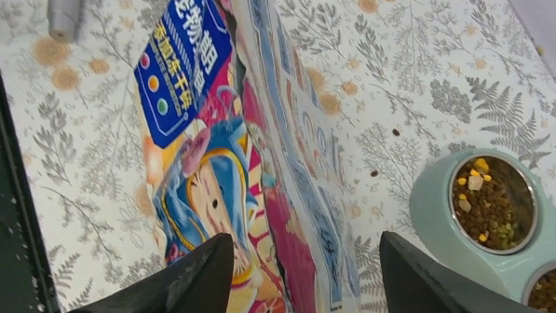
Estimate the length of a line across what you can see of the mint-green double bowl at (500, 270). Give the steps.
Real span ≈ 16.4 cm
Opposite edges: (431, 165), (538, 267)
Span in the image = √((538 − 431)² + (267 − 165)²) = 148 px
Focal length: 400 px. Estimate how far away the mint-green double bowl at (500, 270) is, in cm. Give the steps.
Distance = focal length × real span ÷ span in the image = 400 × 16.4 ÷ 148 = 44.3 cm
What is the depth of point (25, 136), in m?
0.429
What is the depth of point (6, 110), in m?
0.433
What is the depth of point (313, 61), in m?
0.528
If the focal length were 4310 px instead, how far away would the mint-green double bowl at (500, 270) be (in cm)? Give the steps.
Distance = focal length × real span ÷ span in the image = 4310 × 16.4 ÷ 148 = 477.6 cm
